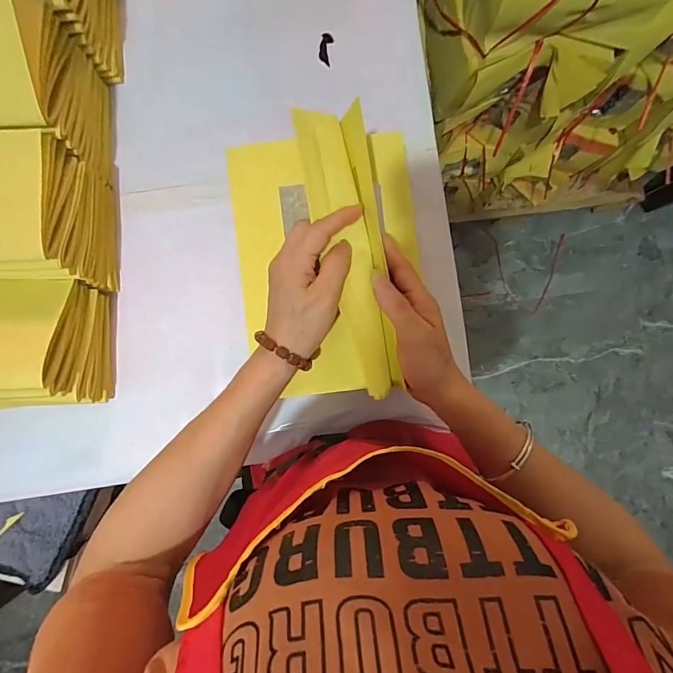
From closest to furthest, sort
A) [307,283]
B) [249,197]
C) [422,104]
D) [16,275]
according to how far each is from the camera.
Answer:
[307,283] → [249,197] → [422,104] → [16,275]

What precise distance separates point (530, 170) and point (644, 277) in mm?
757

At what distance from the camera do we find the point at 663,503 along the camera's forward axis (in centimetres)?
138.3

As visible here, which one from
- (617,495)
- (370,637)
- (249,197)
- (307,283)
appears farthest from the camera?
(617,495)

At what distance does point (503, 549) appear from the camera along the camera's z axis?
183 mm

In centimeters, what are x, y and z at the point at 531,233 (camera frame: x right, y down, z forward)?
(65.1, -34.5, 134.9)

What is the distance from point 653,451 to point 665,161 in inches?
37.37

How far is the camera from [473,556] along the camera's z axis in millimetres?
181

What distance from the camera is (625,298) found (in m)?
1.382

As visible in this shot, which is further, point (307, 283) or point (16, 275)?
point (16, 275)

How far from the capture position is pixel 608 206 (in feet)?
4.332

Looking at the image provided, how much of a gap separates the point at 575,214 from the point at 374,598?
1.503 meters

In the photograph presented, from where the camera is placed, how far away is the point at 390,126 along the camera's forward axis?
463mm

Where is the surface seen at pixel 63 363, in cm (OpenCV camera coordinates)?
(-26.1, 2.6, 38.6)

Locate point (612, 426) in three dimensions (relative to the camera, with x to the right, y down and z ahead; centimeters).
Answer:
(94.1, 30.6, 137.8)

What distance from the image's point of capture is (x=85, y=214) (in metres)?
0.408

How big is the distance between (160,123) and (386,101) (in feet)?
1.000

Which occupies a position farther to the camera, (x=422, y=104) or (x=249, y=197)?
(x=422, y=104)

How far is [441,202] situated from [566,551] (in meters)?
0.371

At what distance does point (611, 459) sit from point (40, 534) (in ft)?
5.194

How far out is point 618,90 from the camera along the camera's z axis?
790 millimetres

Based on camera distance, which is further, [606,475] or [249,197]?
[606,475]

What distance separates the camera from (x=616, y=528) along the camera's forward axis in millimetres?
286
